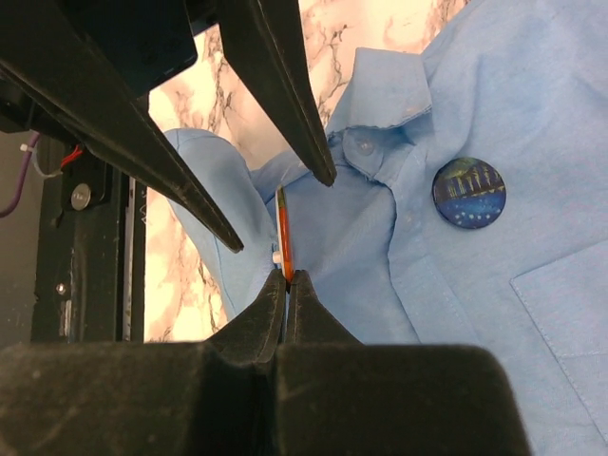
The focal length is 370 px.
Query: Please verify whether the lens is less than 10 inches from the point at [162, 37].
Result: Yes.
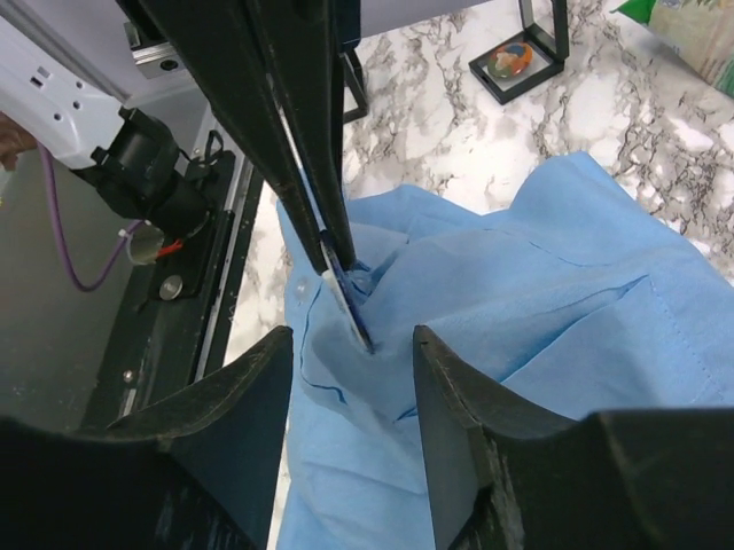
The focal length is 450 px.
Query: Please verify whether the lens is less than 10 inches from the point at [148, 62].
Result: Yes.
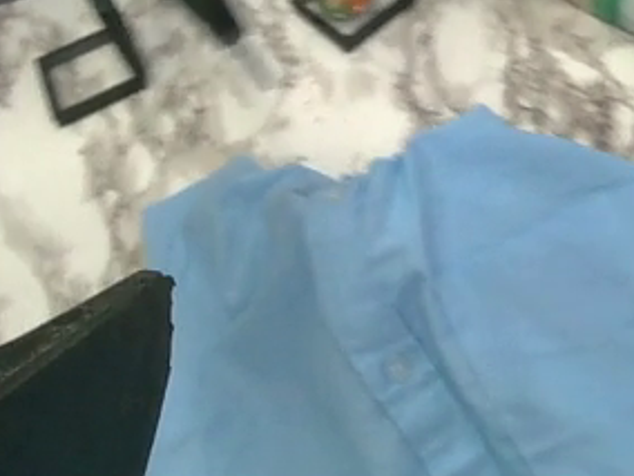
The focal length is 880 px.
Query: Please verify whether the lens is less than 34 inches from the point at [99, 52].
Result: Yes.
